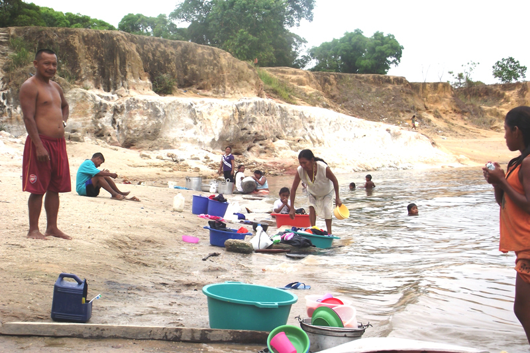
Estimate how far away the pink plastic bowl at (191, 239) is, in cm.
619.1
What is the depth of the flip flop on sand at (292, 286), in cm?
427.3
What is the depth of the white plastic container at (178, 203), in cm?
851.6
